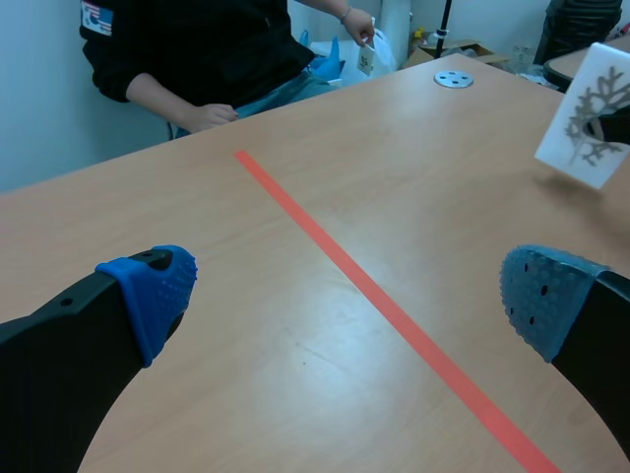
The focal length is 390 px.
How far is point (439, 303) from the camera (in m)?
0.395
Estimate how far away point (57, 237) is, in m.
0.481
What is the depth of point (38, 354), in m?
0.063
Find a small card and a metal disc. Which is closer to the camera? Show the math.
Small card: pixel (598, 91), depth ≈ 43.3 cm
Metal disc: pixel (454, 79), depth ≈ 78.2 cm
Compare the depths: 43.3 < 78.2
Closer to the camera: small card
